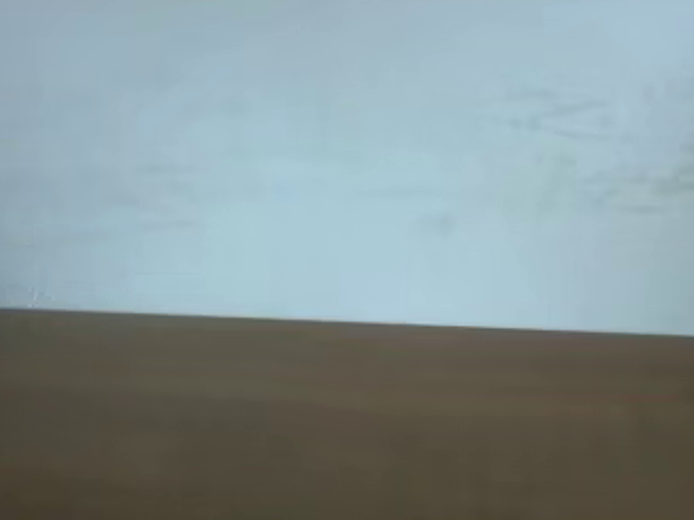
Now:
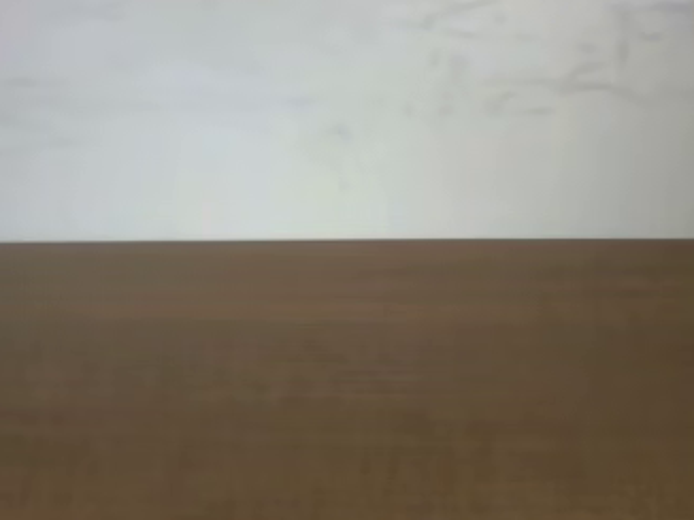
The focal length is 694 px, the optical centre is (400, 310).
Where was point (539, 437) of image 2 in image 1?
out of view
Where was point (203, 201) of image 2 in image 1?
[306, 283]
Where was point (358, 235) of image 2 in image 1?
[454, 322]
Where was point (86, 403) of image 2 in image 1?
[192, 482]
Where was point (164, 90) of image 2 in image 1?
[279, 179]
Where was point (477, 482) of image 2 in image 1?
out of view
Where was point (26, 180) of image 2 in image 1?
[146, 256]
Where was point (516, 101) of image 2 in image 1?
[619, 199]
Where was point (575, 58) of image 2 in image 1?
[681, 159]
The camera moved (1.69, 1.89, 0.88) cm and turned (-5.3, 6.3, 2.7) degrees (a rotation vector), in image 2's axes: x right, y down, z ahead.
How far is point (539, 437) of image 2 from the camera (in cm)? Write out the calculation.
Match in image 1: out of view, so can't triangulate
Estimated depth ≈ 38.5 cm
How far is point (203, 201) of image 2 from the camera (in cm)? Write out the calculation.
Match in image 1: (306, 283)
Lens distortion: small
With the camera's turn undone = (306, 283) rotated by (5.3, -6.3, -2.7) degrees = (223, 223)
Disparity in y = 223 − 201 = 22 px
Pixels from centre = 223 − 310 = -87 px
Depth = (focal length × move down − pixels from centre × move ahead) / disparity = (694 × 1.89 − (-87) × 0.88) / 22 = (1311.66 − (-76.56)) / 22 = 1388.22 / 22 = 63.1 cm
